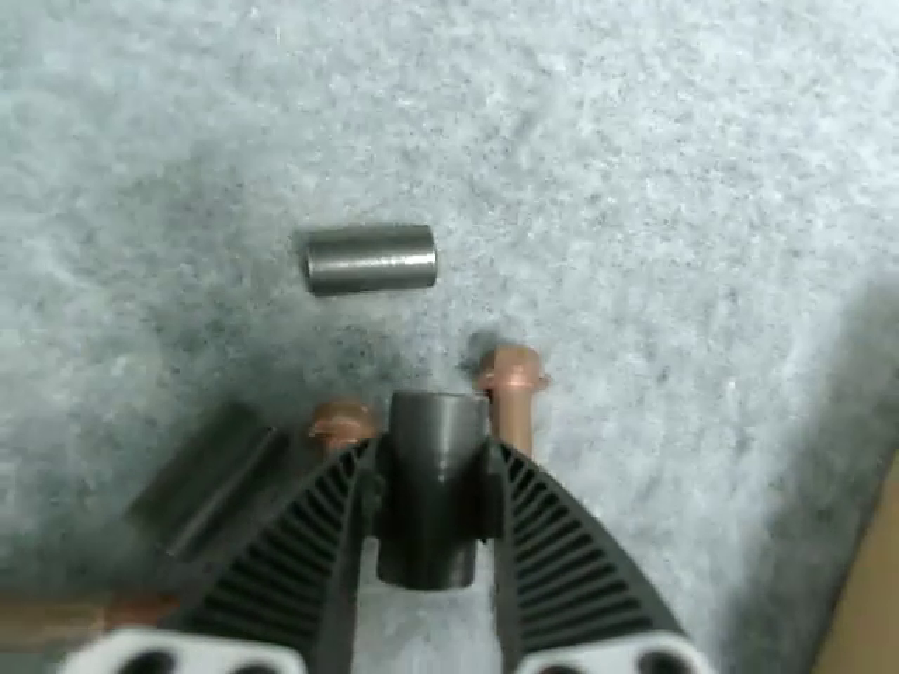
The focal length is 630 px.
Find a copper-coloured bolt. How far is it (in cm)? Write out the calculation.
Location: (342, 421)
Edge pixels: (309, 435), (371, 411)
Apparent span = sqrt((371 - 309)^2 + (435 - 411)^2) = 66 px
True span ≈ 1.5 cm
Depth = focal length * true span / apparent span = 630 * 1.5 / 66 = 14.3 cm
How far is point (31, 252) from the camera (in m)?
0.166
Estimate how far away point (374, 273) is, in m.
0.166
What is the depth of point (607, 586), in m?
0.088
